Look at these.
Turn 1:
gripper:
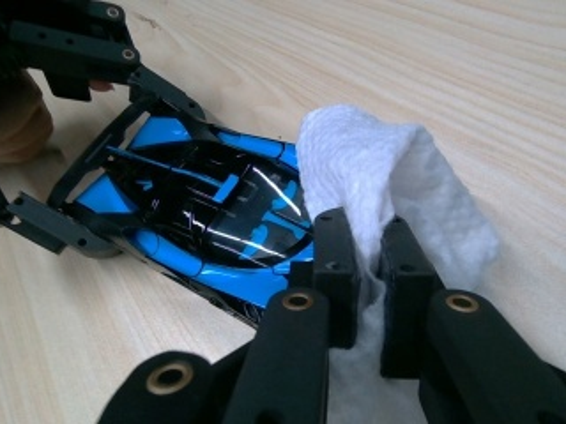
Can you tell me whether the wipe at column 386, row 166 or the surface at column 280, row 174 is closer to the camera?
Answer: the wipe at column 386, row 166
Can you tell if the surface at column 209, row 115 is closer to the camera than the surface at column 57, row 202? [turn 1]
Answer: no
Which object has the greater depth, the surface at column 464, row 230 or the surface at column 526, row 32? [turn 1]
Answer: the surface at column 526, row 32
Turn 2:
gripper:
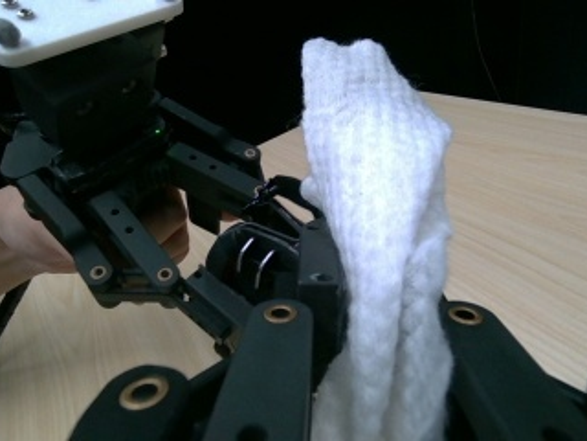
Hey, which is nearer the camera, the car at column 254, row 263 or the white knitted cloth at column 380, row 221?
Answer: the white knitted cloth
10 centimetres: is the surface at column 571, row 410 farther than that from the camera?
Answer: no
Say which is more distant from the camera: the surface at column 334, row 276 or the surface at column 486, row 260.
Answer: the surface at column 486, row 260
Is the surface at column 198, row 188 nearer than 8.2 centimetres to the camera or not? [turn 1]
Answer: no
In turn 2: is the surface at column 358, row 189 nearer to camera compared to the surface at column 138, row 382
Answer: no
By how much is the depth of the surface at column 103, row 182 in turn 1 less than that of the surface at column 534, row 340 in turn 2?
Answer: 5.1 centimetres
